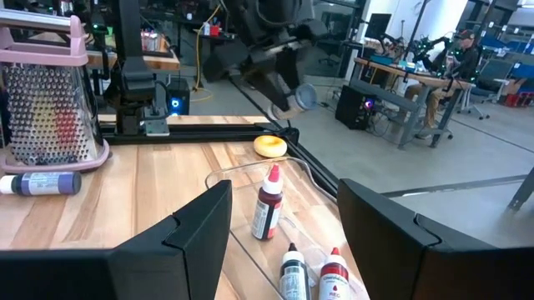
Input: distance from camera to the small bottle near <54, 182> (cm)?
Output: 41.7 cm
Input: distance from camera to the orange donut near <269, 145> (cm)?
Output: 66.2 cm
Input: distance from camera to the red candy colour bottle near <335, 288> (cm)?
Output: 31.7 cm
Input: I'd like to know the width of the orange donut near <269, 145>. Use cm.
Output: 8.0 cm
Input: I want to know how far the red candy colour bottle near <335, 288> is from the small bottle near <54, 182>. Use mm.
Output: 434 mm
